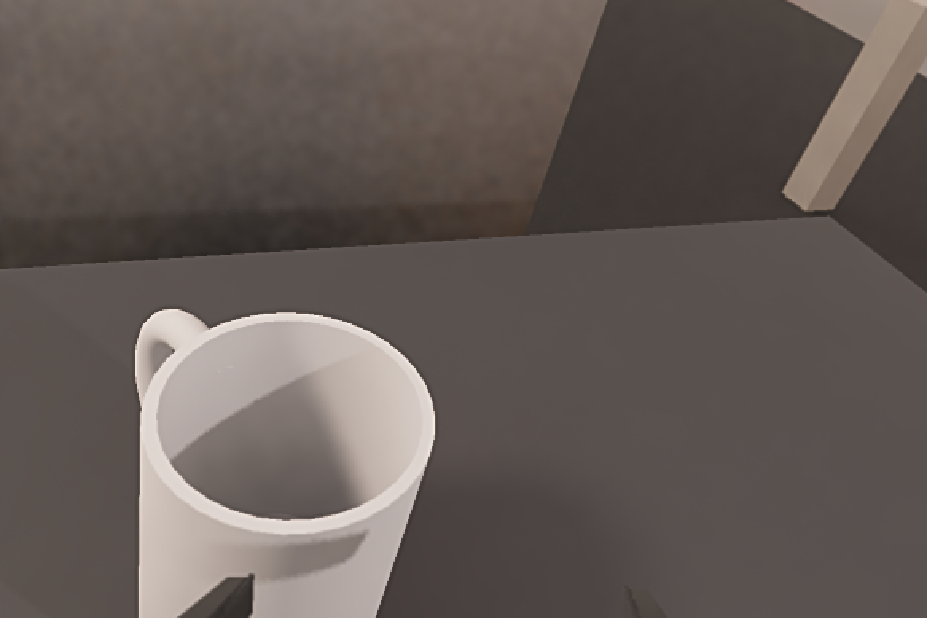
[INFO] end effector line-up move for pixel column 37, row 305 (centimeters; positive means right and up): -17.0, +3.9
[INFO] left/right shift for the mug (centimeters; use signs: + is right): -5.8
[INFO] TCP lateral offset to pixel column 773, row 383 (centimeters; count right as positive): +14.8
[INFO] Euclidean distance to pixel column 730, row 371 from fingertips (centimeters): 27.7
